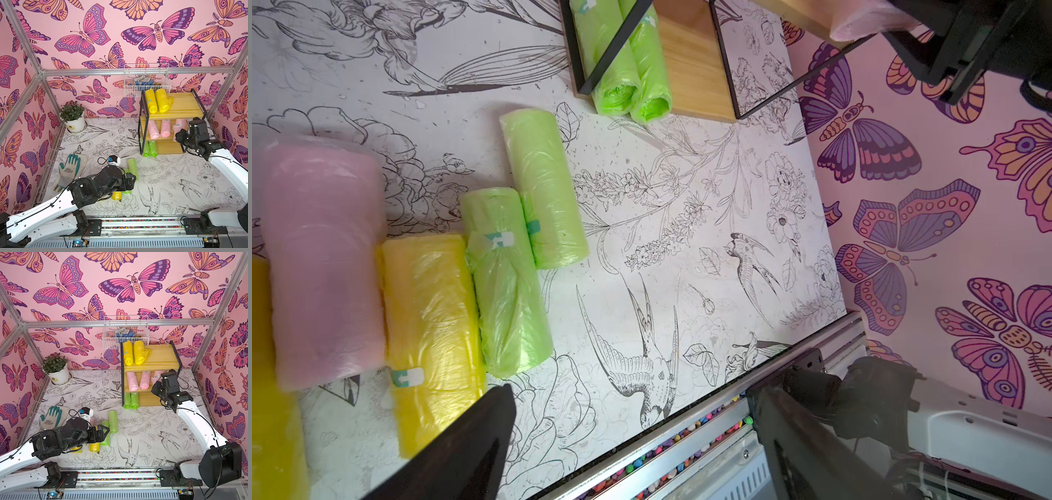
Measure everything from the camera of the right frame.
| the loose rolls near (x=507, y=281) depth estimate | 21 cm |
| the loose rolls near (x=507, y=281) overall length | 13 cm |
